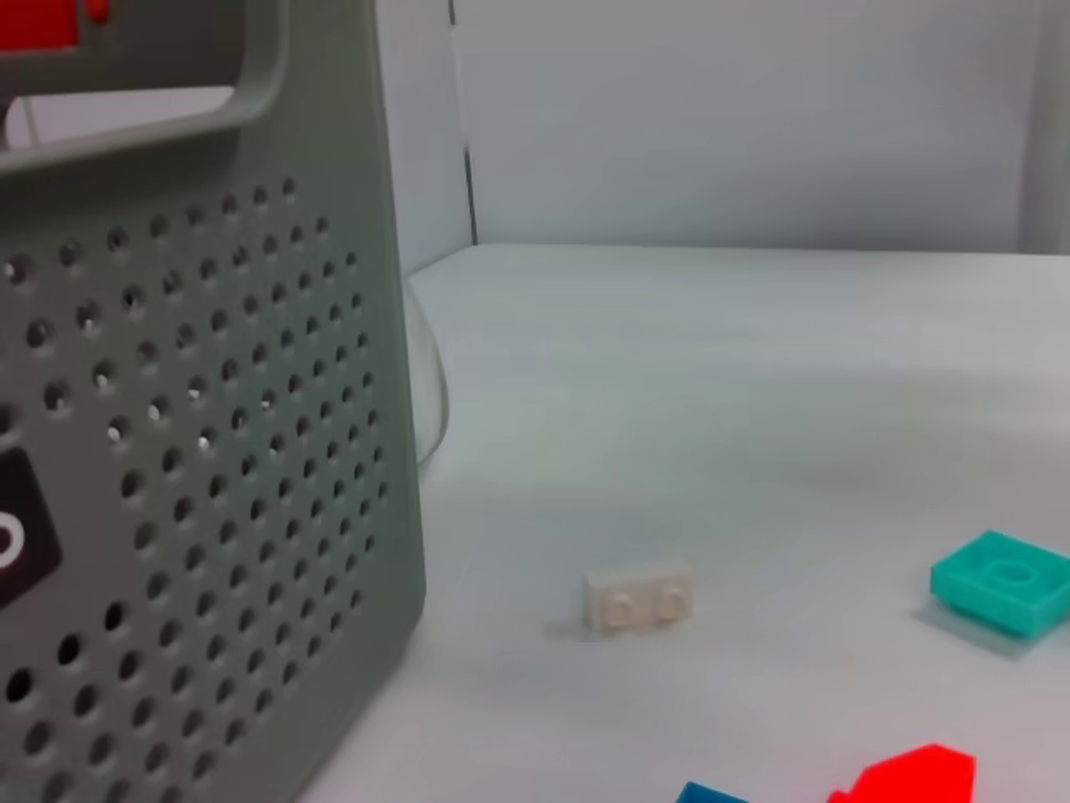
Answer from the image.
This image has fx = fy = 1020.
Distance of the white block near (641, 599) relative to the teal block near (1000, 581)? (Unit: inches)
4.0 inches
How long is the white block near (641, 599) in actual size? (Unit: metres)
0.033 metres
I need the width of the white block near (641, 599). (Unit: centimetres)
1.8 centimetres
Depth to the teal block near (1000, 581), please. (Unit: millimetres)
292 millimetres
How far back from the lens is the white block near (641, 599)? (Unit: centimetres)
29.9 centimetres
